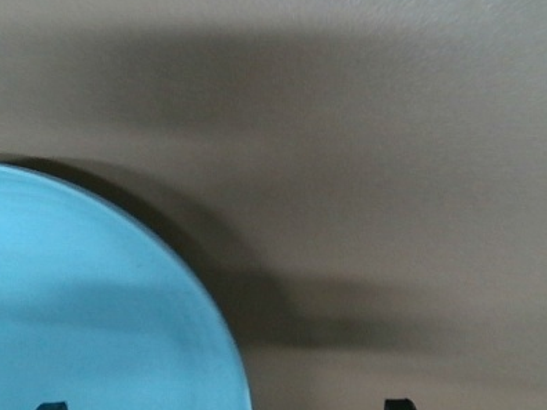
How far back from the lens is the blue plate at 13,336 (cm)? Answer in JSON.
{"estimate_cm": 22.5}

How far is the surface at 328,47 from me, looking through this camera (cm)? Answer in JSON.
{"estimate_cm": 17.7}

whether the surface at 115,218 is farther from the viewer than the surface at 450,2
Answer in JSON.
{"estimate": true}

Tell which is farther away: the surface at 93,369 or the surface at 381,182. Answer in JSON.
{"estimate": "surface at 93,369"}

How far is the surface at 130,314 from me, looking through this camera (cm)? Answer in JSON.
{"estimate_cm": 21.5}

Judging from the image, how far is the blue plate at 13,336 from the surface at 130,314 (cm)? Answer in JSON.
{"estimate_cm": 5.6}

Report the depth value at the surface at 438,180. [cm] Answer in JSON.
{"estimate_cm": 18.7}

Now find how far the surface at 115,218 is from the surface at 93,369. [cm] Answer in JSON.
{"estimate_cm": 7.2}

